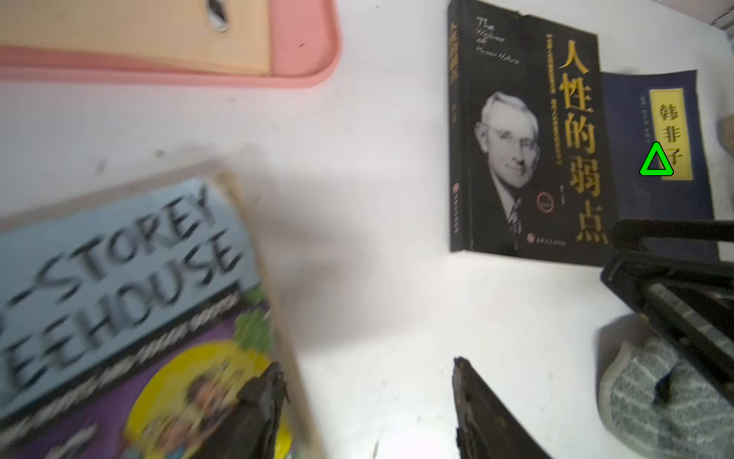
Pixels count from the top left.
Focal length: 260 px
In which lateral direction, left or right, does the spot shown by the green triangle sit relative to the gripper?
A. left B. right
B.
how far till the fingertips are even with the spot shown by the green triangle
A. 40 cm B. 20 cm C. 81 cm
B.
